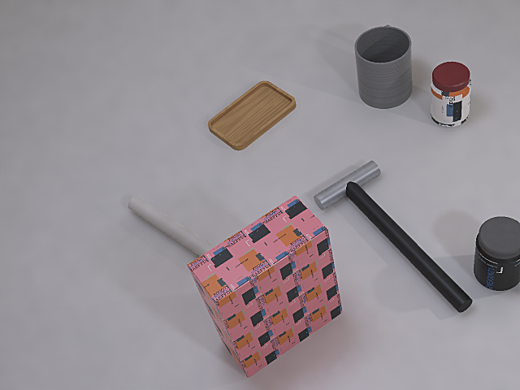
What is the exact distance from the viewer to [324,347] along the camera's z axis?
3.392ft

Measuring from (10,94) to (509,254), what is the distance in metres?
0.996

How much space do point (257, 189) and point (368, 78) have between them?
0.260 metres

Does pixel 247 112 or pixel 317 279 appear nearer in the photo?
pixel 317 279

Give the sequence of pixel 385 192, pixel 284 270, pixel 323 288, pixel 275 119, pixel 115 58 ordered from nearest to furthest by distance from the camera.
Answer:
pixel 284 270, pixel 323 288, pixel 385 192, pixel 275 119, pixel 115 58

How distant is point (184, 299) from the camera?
3.677ft

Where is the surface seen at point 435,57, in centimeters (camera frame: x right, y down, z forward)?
(31.1, -24.5, 134.3)

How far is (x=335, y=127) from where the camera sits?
1.280m

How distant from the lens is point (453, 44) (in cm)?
135.5

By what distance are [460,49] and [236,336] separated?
0.707 m

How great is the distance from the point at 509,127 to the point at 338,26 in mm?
398

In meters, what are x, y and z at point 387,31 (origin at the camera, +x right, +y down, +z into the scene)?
(0.214, -0.274, 1.265)

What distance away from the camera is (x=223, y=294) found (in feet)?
2.861

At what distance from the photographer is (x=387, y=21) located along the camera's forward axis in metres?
1.423

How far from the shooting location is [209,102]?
1.371 m

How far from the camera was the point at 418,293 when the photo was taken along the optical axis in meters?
1.060

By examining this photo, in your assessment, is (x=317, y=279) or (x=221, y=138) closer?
(x=317, y=279)
